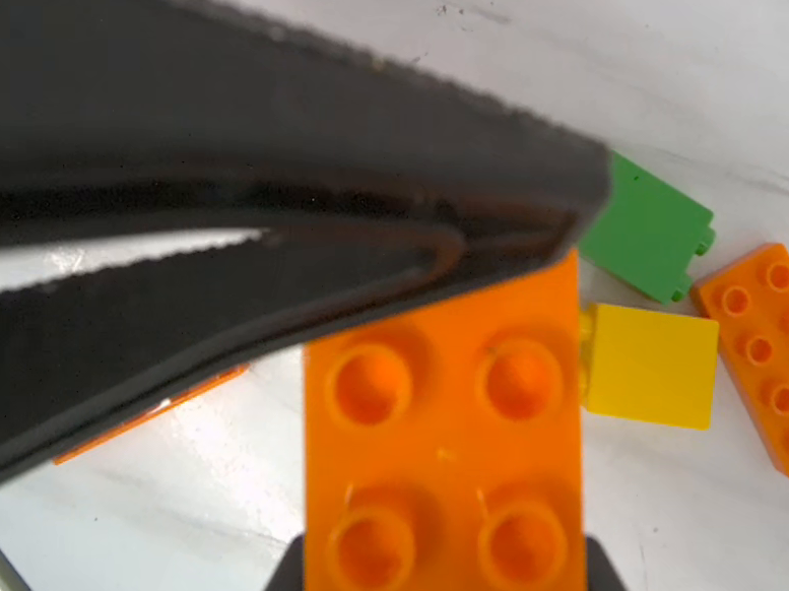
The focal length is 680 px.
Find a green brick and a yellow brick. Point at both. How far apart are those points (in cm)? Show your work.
Green brick: pixel (647, 238), depth ~ 21.3 cm
Yellow brick: pixel (650, 365), depth ~ 21.1 cm
Gap in the image plane ~ 3.6 cm
Depth gap = 21.3 - 21.1 = 0.2 cm
Distance = sqrt(gap in the image plane**2 + depth gap**2) = sqrt(3.6**2 + 0.2**2) = 3.6 cm
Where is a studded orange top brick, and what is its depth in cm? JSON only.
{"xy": [445, 460], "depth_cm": 7.7}
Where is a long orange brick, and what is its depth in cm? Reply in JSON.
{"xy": [785, 359], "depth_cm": 21.6}
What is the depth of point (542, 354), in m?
0.077
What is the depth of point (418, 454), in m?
0.077
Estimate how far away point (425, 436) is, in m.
0.078
